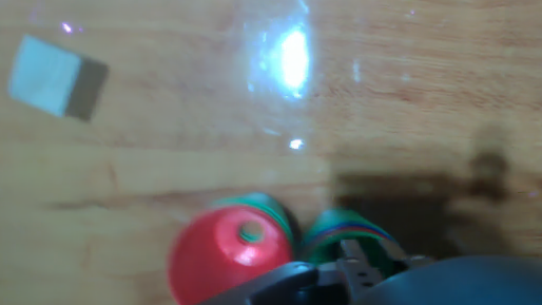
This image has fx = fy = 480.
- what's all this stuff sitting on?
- A glossy wooden surface
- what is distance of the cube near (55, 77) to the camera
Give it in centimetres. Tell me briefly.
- Around 37 centimetres.
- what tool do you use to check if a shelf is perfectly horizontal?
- A spirit level
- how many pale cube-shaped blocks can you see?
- Just one
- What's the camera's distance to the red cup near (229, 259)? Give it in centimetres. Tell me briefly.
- 38 centimetres from the camera.
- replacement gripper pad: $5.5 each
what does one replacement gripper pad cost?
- One replacement gripper pad costs $5.5.
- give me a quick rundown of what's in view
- A shiny wooden surface with a pale block near the upper left and some plastic cups at the bottom, including a red one and green ones. Part of a dark gripper shows at the lower right, and a bright light reflects off the surface near the top. The image is a bit blurry.
